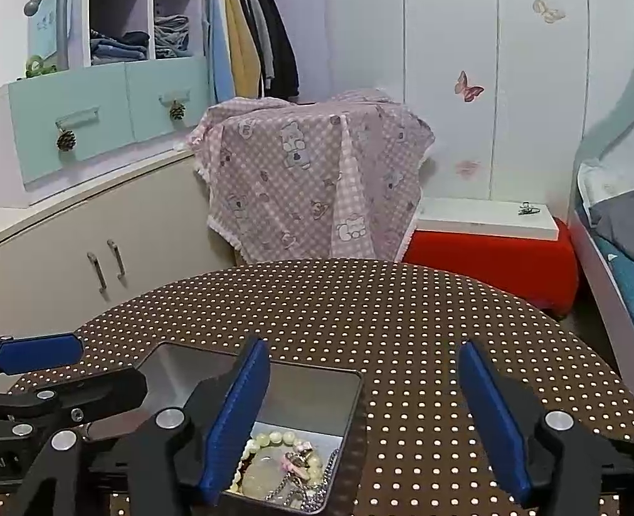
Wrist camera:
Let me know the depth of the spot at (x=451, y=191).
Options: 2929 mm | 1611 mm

1611 mm

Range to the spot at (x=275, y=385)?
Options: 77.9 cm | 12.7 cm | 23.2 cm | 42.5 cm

23.2 cm

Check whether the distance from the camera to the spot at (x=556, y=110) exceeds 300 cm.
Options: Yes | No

No

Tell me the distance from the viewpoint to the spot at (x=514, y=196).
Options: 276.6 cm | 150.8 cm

150.8 cm

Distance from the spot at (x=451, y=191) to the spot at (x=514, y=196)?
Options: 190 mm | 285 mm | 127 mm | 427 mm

285 mm

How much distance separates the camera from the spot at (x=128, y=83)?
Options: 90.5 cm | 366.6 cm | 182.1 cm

90.5 cm

